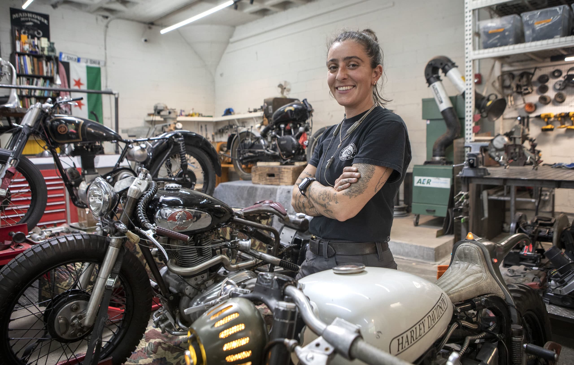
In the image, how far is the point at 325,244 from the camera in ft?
3.92

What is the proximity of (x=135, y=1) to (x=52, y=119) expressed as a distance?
16.6ft

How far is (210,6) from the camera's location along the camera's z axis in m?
7.27

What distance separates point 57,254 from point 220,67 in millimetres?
8282

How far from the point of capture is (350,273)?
87cm

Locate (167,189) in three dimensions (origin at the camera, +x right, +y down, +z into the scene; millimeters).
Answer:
(-594, 32, 1841)

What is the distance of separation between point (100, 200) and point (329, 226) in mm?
1012

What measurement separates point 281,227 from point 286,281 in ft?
6.00

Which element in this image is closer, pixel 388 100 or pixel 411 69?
pixel 388 100

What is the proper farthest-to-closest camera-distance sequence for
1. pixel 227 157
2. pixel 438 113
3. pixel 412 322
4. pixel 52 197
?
pixel 227 157 > pixel 438 113 > pixel 52 197 > pixel 412 322

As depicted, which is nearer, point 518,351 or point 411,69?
point 518,351

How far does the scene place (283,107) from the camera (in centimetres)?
482

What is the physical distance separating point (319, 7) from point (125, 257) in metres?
6.33

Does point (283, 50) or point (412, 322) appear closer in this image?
point (412, 322)

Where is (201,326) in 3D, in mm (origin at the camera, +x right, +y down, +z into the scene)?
(-150, 254, 654)

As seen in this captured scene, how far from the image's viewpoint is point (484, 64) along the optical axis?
15.8ft

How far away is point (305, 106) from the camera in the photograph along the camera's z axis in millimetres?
4750

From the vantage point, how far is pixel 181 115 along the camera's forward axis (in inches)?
340

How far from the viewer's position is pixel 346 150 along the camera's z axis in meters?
1.19

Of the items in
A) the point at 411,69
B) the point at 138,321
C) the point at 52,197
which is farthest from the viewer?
the point at 411,69

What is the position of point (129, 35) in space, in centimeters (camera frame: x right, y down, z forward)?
(-345, -321, 810)

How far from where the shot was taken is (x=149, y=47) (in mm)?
8383

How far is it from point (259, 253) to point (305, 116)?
3043 millimetres
